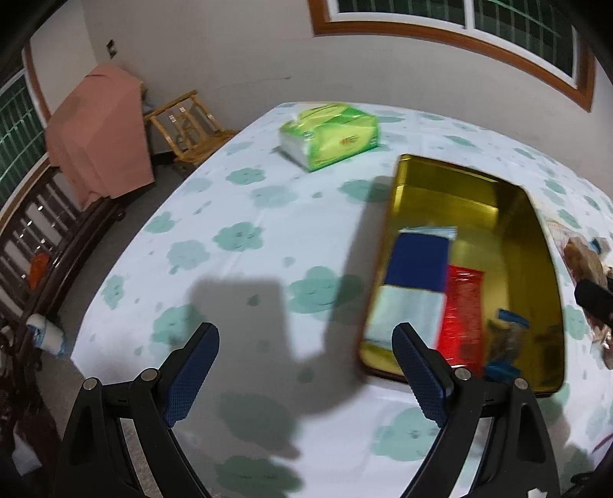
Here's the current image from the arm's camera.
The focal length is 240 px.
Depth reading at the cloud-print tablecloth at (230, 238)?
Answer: The camera sees the cloud-print tablecloth at (230, 238) at a depth of 0.266 meters.
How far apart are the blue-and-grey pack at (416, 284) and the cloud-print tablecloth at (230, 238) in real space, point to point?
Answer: distance from the blue-and-grey pack at (416, 284) to the cloud-print tablecloth at (230, 238) is roughly 0.203 meters
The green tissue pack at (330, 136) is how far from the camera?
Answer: In camera coordinates, the green tissue pack at (330, 136) has a depth of 0.296 meters.
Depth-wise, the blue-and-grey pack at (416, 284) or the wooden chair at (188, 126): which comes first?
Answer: Checking the blue-and-grey pack at (416, 284) against the wooden chair at (188, 126), the one with less depth is the blue-and-grey pack.
